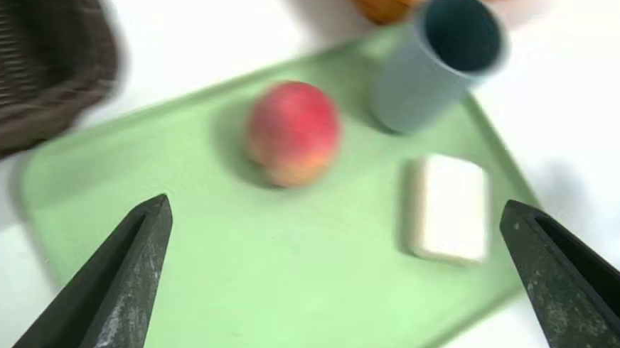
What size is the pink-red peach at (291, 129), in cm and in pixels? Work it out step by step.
Real span ≈ 6.7 cm
Edges: (263, 96), (326, 169)
Span in the image = √((326 − 263)² + (169 − 96)²) = 96 px
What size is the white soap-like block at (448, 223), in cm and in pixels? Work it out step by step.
Real span ≈ 9.0 cm
Edges: (448, 261), (450, 156)
Span in the image = √((450 − 448)² + (261 − 156)²) = 105 px
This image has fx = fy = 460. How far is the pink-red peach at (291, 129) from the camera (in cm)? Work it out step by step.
Depth = focal length × real span / span in the image = 460 × 6.7 / 96 = 32.1 cm
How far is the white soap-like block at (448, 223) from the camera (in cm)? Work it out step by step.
Depth = focal length × real span / span in the image = 460 × 9.0 / 105 = 39.4 cm
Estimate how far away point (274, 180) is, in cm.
34.7
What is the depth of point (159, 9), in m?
0.39
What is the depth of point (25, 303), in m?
0.30
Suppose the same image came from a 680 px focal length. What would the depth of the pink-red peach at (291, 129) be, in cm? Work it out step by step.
Depth = focal length × real span / span in the image = 680 × 6.7 / 96 = 47.5 cm
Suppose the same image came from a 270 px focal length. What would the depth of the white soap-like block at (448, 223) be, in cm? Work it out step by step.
Depth = focal length × real span / span in the image = 270 × 9.0 / 105 = 23.1 cm
